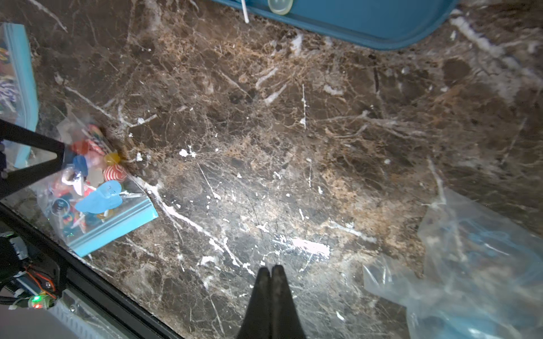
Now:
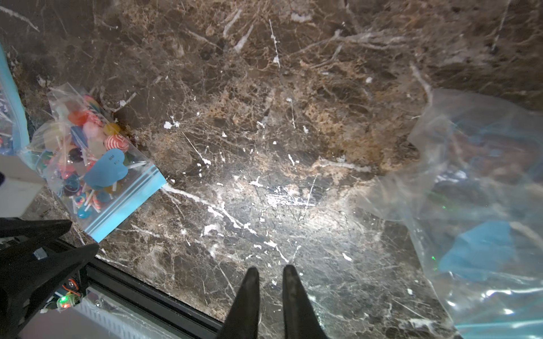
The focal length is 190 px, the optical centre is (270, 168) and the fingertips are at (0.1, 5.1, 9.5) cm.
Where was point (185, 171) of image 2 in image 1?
[193, 200]
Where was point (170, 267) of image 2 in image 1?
[158, 288]
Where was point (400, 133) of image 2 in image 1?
[408, 215]
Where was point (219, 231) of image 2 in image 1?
[216, 264]
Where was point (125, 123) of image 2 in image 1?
[140, 140]
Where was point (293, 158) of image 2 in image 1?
[304, 213]
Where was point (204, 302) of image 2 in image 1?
[188, 329]
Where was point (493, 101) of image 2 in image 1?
[498, 216]
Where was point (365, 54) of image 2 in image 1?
[387, 138]
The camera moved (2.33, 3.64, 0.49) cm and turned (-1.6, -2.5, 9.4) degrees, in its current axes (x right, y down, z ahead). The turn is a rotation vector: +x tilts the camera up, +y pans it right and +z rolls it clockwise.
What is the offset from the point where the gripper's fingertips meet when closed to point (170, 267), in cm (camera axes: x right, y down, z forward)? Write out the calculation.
In image 1: (158, 288)
Lens distortion: small
With the camera's turn undone = (158, 288) rotated by (1.6, 2.5, -9.4) degrees = (190, 293)
Disparity in y = 293 − 267 = 26 px
Pixels from centre = 293 − 168 = 125 px
Depth = (focal length × move down − pixels from centre × move ahead) ÷ disparity = (190 × 3.64 − 125 × 0.49) ÷ 26 = (691.6 − 61.25) ÷ 26 = 630.35 ÷ 26 = 24.2 cm
Right of the camera ≈ -12.7 cm
Down from the camera ≈ 11.9 cm
From the fingertips = (right, down, depth) − fingertips = (-12.7, 11.9, 24.2) − (0.1, 5.1, 9.5) = (-12.8, 6.8, 14.7) cm
Between the fingers? no
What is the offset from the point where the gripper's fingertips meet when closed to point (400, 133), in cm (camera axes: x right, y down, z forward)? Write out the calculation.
In image 1: (408, 215)
Lens distortion: small, but non-square pixels can throw off triangulation
Depth ≈ 14.2 cm
Right of the camera ≈ 9.7 cm
Down from the camera ≈ -2.4 cm
From the fingertips = (right, down, depth) − fingertips = (9.7, -2.4, 14.2) − (0.1, 5.1, 9.5) = (9.6, -7.5, 4.7) cm
Between the fingers? no
